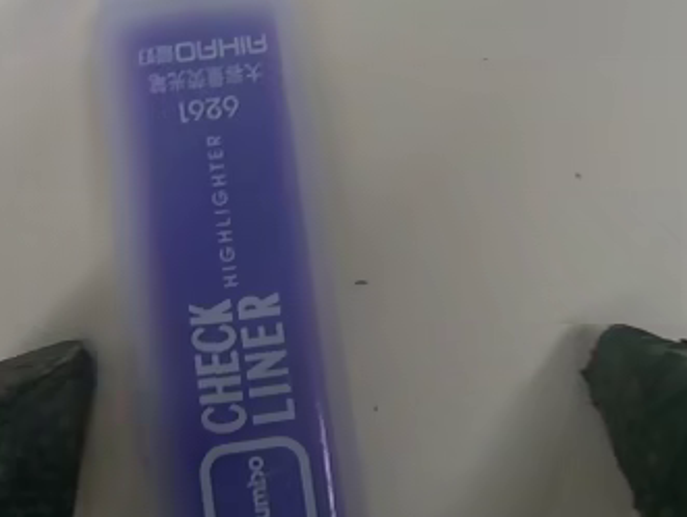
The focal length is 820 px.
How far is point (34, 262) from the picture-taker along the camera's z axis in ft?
0.342

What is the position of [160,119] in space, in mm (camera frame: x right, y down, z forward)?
(-21, -16, 94)

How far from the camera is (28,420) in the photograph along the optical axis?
0.077 metres

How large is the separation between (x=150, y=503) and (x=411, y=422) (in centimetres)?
3.4

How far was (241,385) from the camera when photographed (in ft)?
0.289

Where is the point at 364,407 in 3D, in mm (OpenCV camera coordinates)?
(2, 19, 102)

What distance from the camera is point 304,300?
9.1 cm

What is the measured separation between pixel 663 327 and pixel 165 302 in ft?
0.208

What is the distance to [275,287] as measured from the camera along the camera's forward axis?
0.091 meters

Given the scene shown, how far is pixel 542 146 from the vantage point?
11.1 cm

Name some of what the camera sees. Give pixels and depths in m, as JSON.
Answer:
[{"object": "purple marker", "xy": [243, 395], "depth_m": 0.088}]

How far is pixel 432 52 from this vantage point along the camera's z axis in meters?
0.112

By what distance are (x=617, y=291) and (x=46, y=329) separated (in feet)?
0.241

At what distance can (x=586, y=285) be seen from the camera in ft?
0.353

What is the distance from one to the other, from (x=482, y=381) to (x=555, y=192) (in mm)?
27
